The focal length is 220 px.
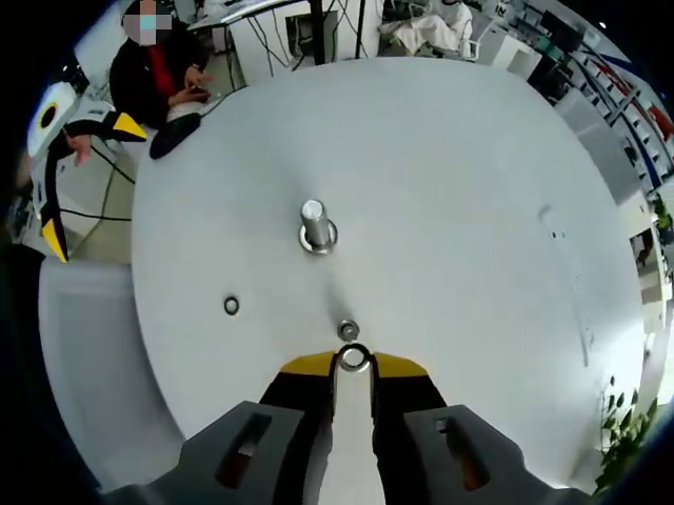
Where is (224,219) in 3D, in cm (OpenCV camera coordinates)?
(-13.8, -4.4, 22.9)

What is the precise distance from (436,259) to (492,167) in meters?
0.190

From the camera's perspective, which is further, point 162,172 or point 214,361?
point 162,172

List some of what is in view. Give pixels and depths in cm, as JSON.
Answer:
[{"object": "seemingly small washer", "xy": [345, 356], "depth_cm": 12.8}, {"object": "large bolt", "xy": [316, 226], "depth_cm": 16.5}, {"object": "small bolt", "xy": [348, 331], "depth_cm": 19.7}, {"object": "loose washer", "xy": [232, 307], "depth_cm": 20.3}]

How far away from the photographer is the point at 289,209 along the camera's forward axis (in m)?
0.233

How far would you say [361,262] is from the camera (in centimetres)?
21.8

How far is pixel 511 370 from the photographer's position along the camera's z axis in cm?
18.6

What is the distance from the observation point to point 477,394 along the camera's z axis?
18.0 centimetres

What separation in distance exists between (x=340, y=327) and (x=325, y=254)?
7.3cm

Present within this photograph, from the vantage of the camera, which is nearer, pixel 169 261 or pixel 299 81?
pixel 169 261

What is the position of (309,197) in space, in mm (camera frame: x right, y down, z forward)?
(-39, -66, 237)

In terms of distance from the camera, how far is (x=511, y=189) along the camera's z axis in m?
0.253

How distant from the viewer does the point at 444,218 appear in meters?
0.234

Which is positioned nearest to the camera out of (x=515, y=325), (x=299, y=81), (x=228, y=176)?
(x=515, y=325)

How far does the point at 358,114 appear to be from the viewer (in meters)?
0.279

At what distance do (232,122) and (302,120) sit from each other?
0.121 m

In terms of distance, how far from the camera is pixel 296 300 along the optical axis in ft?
0.679

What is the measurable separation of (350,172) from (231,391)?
278mm
